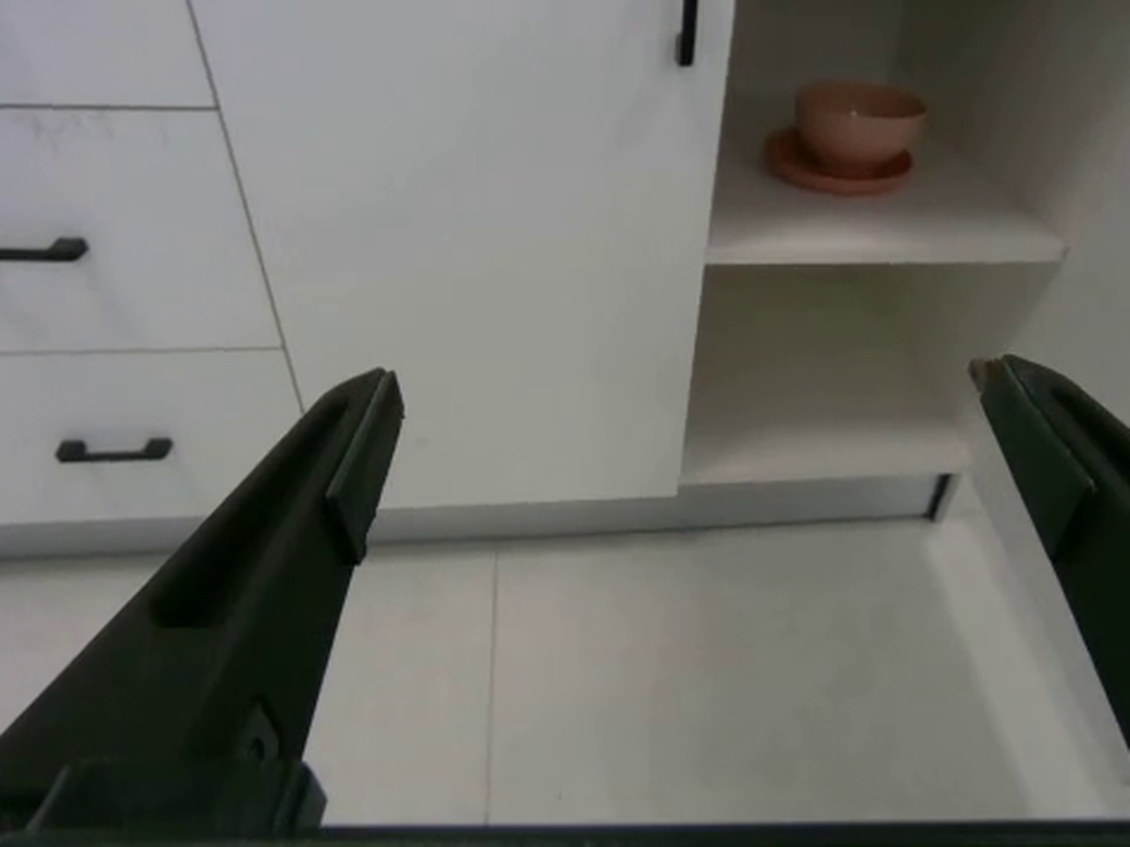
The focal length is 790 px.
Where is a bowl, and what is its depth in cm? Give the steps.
Location: (862, 120)
Endpoints: (798, 129), (919, 129)
Size in the image = 919 - 798 = 121 px
True size: about 12.9 cm
Depth = focal length * true size / size in the image = 790 * 12.9 / 121 = 84.2 cm
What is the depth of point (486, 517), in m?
0.958
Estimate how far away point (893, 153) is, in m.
0.862
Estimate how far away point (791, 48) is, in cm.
109.7
